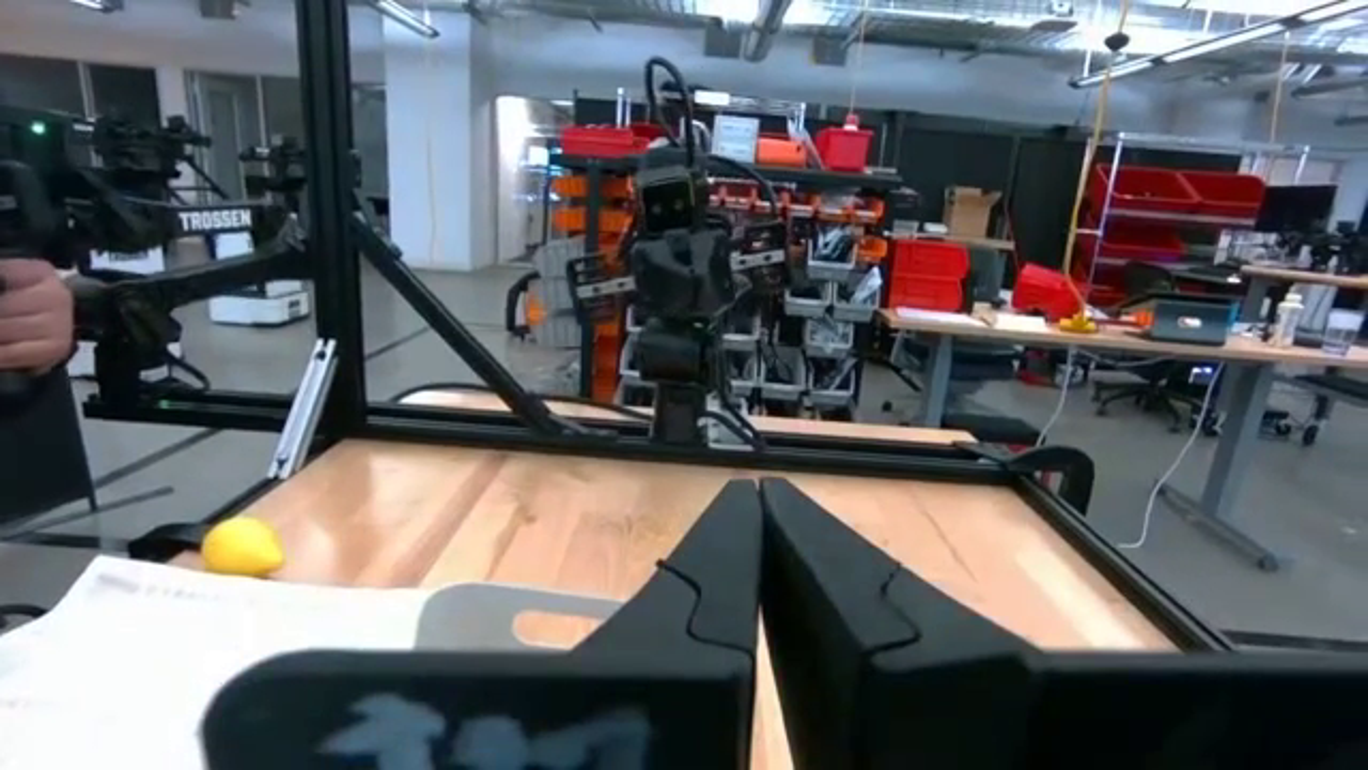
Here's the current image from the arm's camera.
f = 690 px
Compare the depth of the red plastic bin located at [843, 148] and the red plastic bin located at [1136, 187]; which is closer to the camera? the red plastic bin located at [843, 148]
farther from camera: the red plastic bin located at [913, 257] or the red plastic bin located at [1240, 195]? the red plastic bin located at [1240, 195]
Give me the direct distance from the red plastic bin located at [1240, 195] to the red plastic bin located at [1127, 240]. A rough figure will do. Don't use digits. sixty-four centimetres
